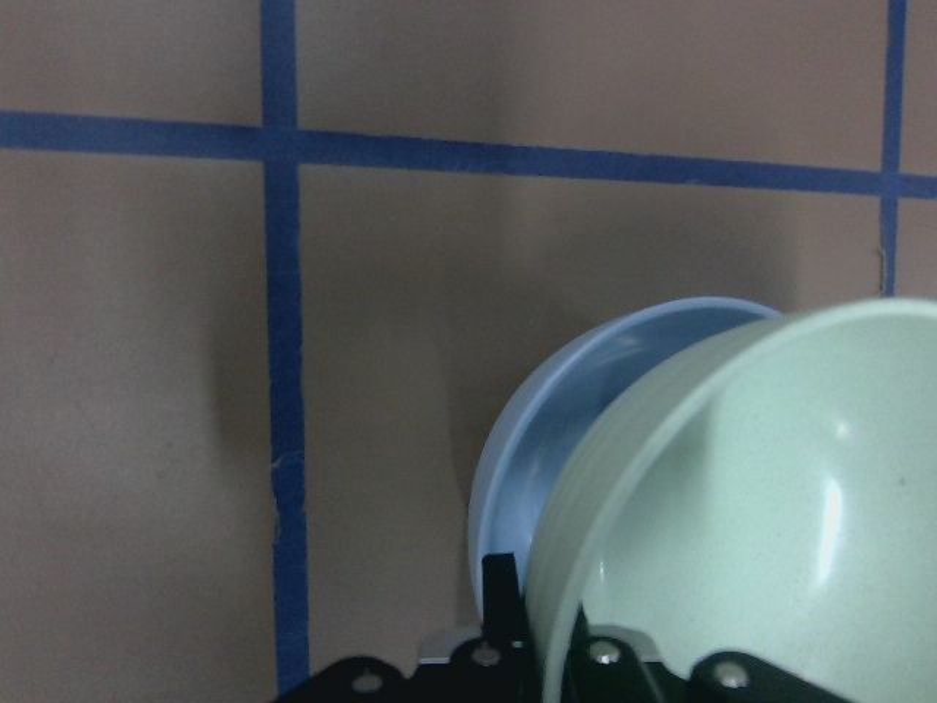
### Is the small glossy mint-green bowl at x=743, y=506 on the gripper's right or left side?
right

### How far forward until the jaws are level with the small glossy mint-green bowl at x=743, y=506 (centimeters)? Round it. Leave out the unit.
1

